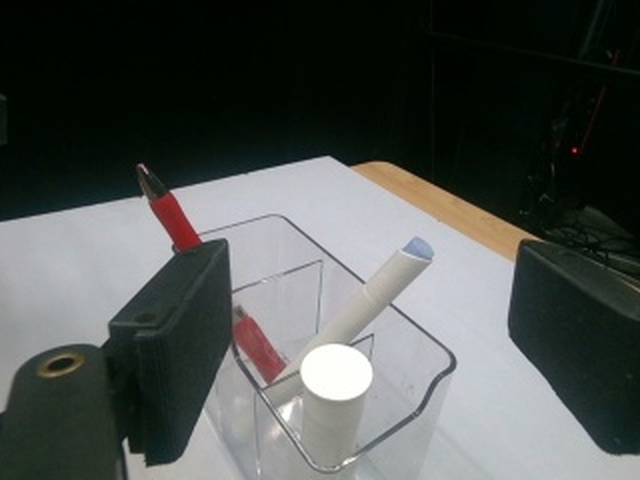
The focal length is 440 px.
For pixel column 351, row 401 versus the organizer at column 415, row 385, the deeper object is the organizer at column 415, row 385.
Going straight from the cylinder at column 335, row 395 to pixel column 519, row 201 covers 161cm.
Of the cylinder at column 335, row 395 and pixel column 43, row 237, the lower depth value goes to the cylinder at column 335, row 395.
